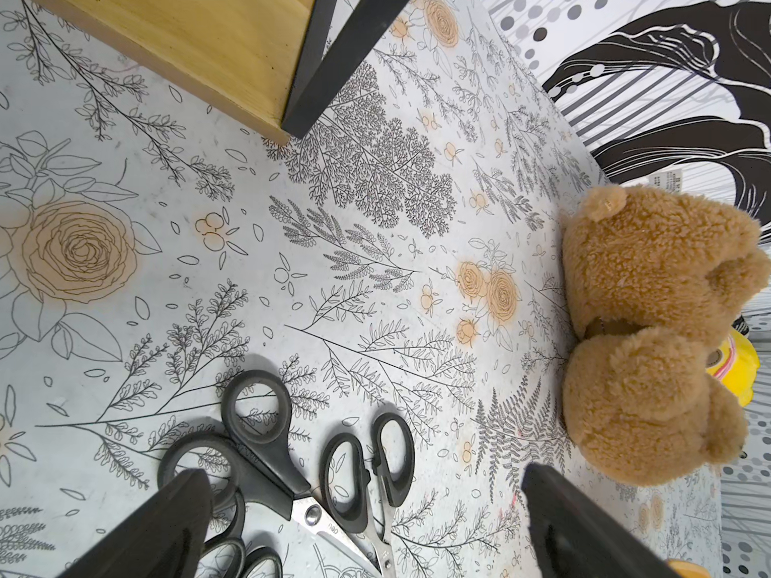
[request] How far forward until the jaws are level with the brown teddy bear near (664, 262)?
(A) 18.9 cm
(B) 4.2 cm
(C) 8.9 cm
(D) 2.0 cm
[reply] A
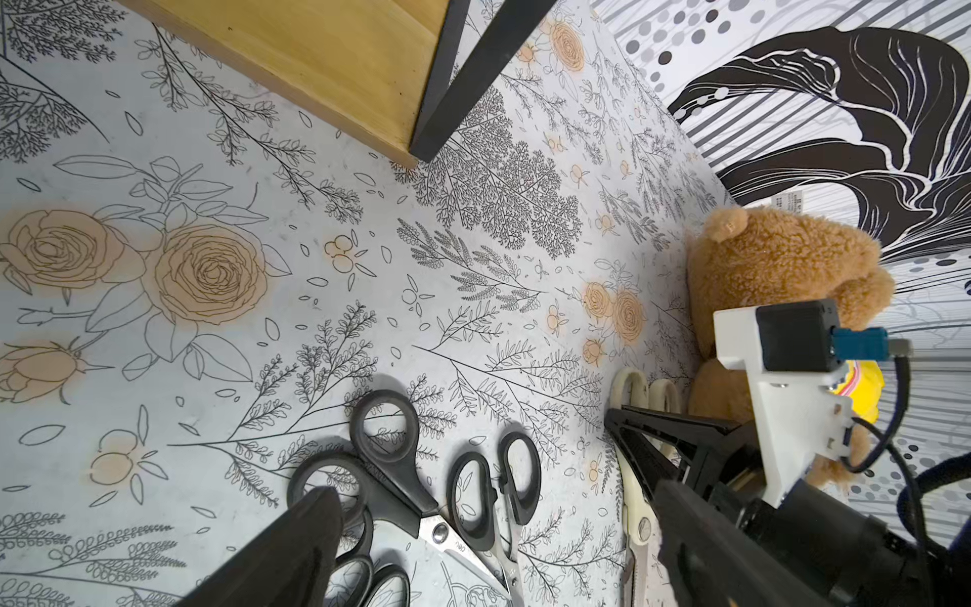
[request] How far forward until the jaws are level with the brown teddy bear near (766, 256)?
(A) 10.2 cm
(B) 20.3 cm
(C) 40.5 cm
[reply] B
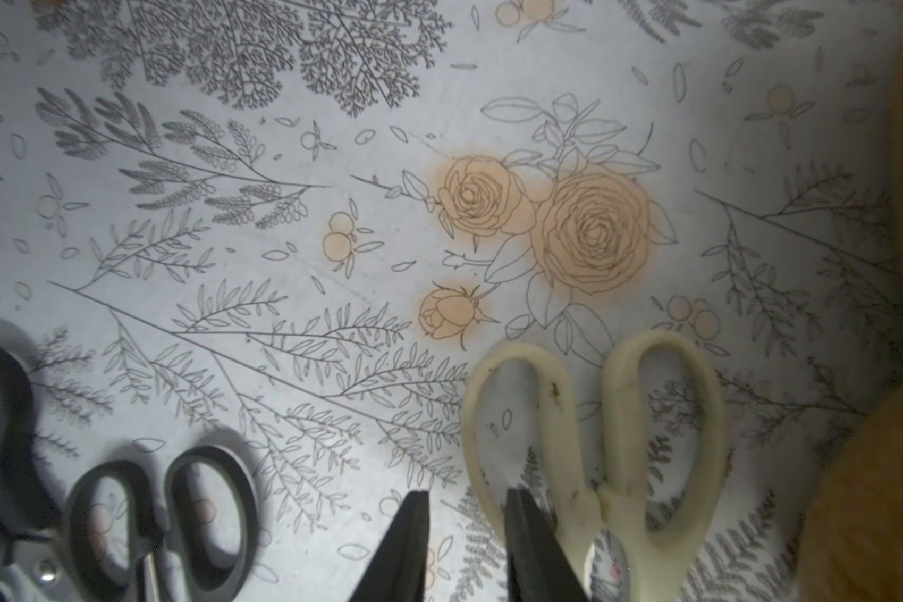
[request] How far forward until the jaws are level with the dark blue-handled scissors near (73, 586)?
[reply] 0.6 cm.
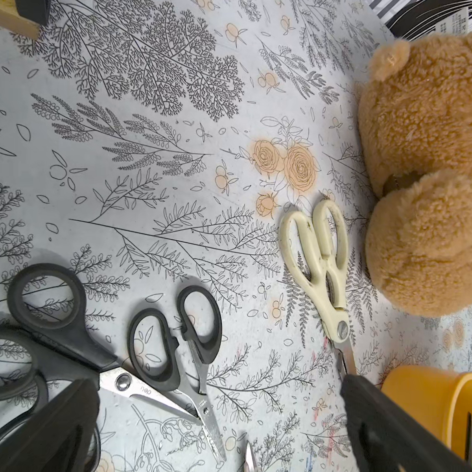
[request] How far forward until the jaws are level with the brown teddy bear near (460, 99)?
(A) 17.6 cm
(B) 11.5 cm
[reply] A
